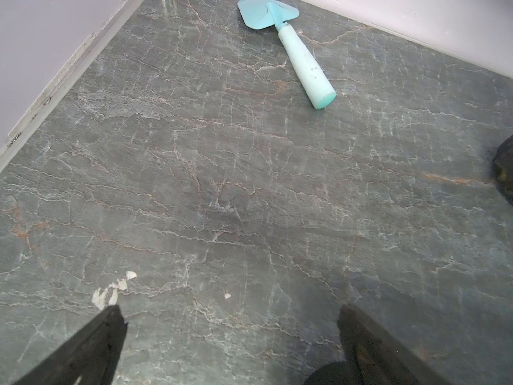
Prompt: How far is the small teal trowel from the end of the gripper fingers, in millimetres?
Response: approx. 321 millimeters

